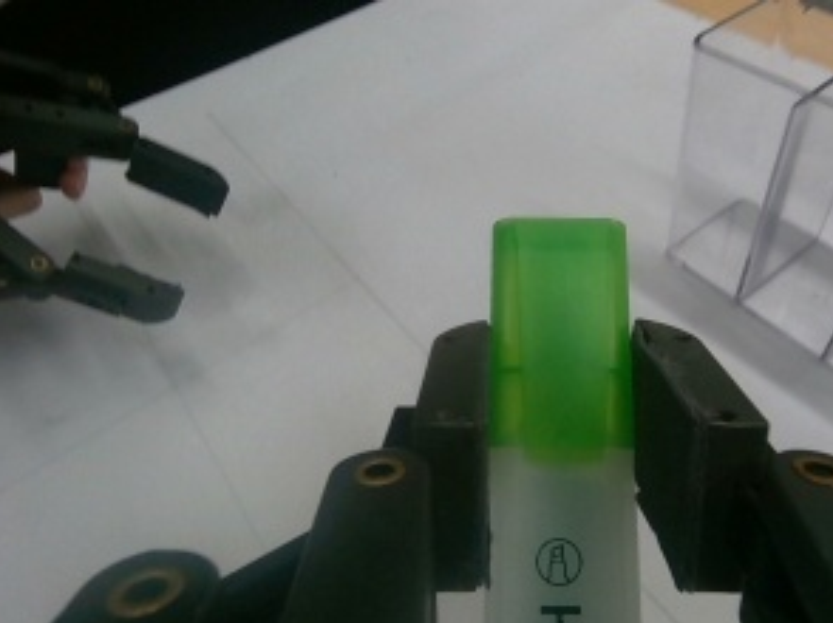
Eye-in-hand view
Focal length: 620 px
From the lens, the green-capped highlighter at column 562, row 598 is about 8.4 centimeters away.
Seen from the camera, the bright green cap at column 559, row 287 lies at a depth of 9.4 centimeters.
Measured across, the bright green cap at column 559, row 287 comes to 2.0 centimeters.
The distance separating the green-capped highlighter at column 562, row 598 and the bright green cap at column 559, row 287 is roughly 4.5 centimeters.
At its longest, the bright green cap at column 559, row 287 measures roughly 3.7 centimeters.
